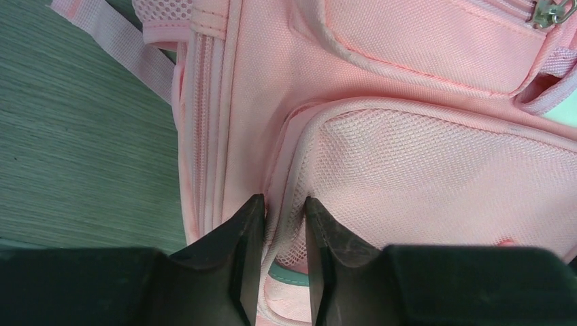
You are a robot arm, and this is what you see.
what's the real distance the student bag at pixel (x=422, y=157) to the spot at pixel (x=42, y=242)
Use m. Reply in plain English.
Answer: Measured point to point, the student bag at pixel (x=422, y=157) and the spot at pixel (x=42, y=242) are 0.301 metres apart.
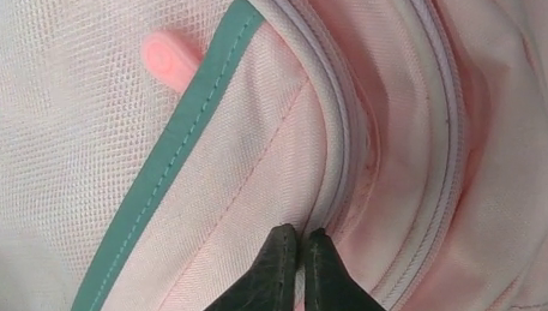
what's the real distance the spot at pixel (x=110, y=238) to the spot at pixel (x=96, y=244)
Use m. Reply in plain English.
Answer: Measured point to point, the spot at pixel (x=110, y=238) and the spot at pixel (x=96, y=244) are 0.010 metres apart.
